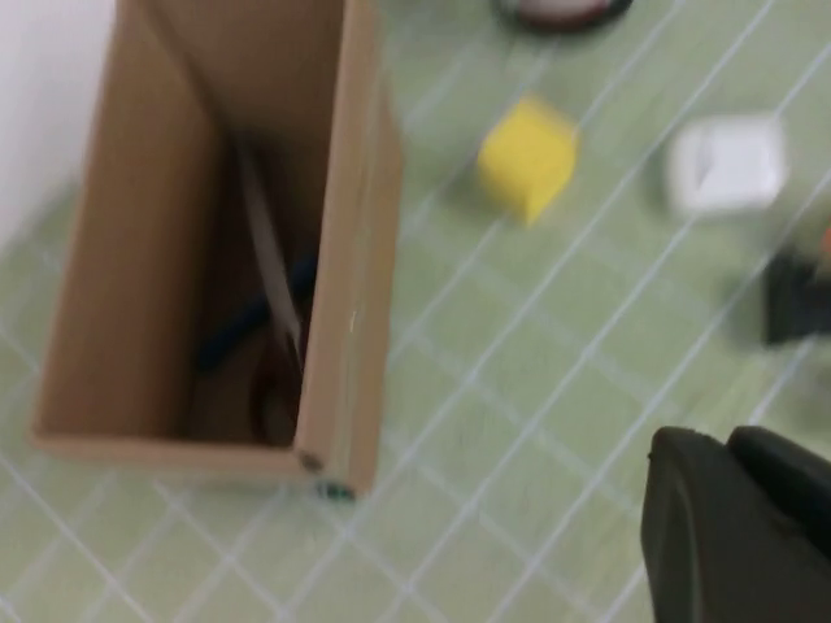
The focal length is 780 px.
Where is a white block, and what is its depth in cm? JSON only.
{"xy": [725, 161], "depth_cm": 40.2}
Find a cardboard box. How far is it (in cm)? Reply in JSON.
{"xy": [203, 74], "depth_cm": 41.0}
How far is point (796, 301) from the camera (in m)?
0.38
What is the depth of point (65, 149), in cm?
49.3
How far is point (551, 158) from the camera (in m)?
0.40
